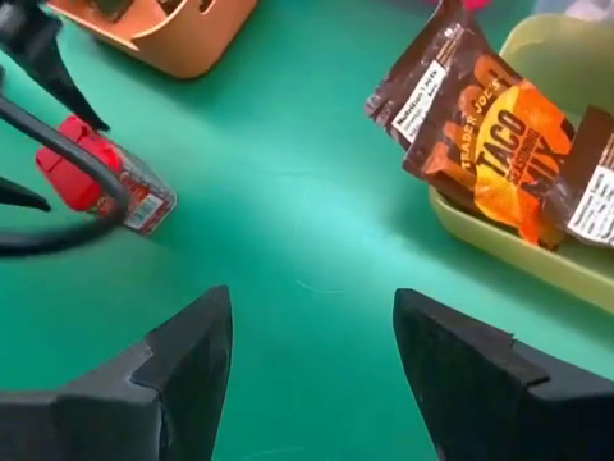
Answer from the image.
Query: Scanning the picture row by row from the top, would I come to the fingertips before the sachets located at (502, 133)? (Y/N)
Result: N
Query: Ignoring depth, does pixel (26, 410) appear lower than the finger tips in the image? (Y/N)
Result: Y
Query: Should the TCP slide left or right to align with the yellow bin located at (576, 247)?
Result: right
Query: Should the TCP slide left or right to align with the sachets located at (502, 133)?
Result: right
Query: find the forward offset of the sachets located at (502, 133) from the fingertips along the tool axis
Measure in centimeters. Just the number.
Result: 13.1
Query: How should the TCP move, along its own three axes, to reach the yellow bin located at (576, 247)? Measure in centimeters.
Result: right by 16.6; down by 3.7; forward by 13.0
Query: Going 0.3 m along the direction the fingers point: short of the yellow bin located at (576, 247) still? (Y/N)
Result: N
